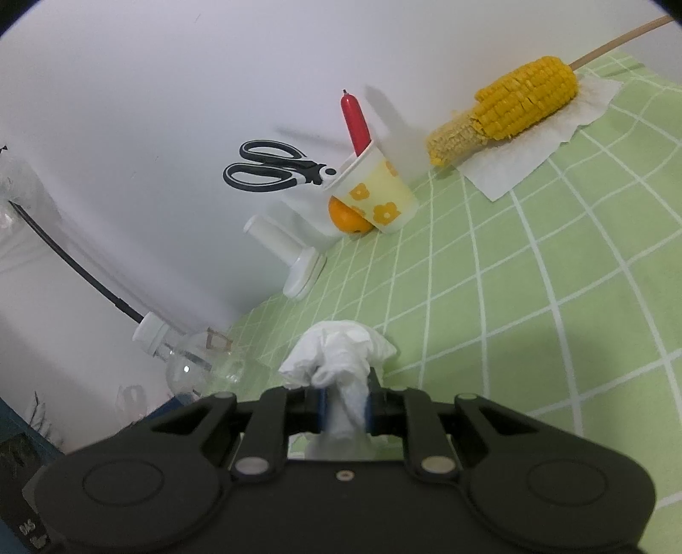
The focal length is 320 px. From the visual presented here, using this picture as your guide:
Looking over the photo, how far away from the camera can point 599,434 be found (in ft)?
0.229

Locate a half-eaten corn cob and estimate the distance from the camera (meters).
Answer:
(512, 107), 0.204 meters

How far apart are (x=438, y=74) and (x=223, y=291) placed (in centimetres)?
53.6

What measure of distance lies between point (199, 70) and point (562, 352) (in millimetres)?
450

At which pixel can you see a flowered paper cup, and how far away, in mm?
(375, 200), 285 mm

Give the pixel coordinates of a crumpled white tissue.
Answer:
(341, 354)

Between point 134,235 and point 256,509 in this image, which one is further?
point 134,235

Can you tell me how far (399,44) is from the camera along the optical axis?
0.239 metres

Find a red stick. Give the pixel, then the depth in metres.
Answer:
(356, 124), 0.275 metres

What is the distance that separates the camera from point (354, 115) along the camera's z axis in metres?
0.272

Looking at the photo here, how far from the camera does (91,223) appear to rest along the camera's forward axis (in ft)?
1.817

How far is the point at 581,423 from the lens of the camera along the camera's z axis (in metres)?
0.078

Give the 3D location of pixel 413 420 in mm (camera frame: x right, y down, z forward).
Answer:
(16, 31, 74)

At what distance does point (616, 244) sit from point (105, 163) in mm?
695

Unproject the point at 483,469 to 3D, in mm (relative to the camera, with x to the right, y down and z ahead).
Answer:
(26, 34, 52)

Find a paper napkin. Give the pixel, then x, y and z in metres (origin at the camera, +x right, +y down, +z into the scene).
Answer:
(533, 158), at (0.136, -0.102, 0.188)

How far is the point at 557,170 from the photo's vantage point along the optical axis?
6.31 inches

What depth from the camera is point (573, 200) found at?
0.449ft

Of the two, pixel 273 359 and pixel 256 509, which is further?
pixel 273 359

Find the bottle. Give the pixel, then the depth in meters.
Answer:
[200, 367], 0.187 meters

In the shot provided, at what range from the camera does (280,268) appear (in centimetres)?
51.6

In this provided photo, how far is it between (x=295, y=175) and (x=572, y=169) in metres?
0.248
